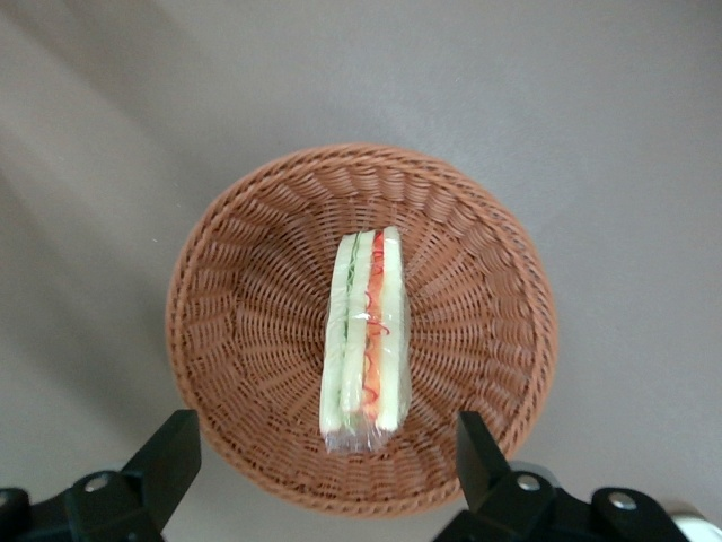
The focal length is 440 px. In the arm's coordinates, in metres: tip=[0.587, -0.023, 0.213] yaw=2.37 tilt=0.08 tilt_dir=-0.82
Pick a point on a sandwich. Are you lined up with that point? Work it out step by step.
Sandwich: at (363, 340)
Going straight down, the gripper lands at: (359, 326)
Error right in the image ≈ 0.003 m
Error up in the image ≈ -0.008 m
Image right, in the arm's axes = (cos(yaw), sin(yaw)) = (cos(2.37), sin(2.37)) = (-0.717, 0.697)
Image up, in the arm's axes = (-sin(yaw), cos(yaw)) = (-0.697, -0.717)
Move = error right × image right + error up × image up = 0.003 × (-0.717, 0.697) + (-0.008) × (-0.697, -0.717) = (0.003, 0.008) m
Goal = tip + move = (0.587, -0.023) + (0.003, 0.008) = (0.590, -0.015) m
Length of the move = √(0.003² + 0.008²) = 0.009 m
Lined up (within 0.02 m)? 0.009 < 0.02, so yes
